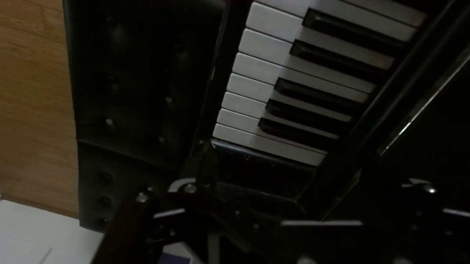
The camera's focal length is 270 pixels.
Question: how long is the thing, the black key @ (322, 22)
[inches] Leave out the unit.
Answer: 3.8

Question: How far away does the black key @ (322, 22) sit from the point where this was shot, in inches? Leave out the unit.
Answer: 9.1

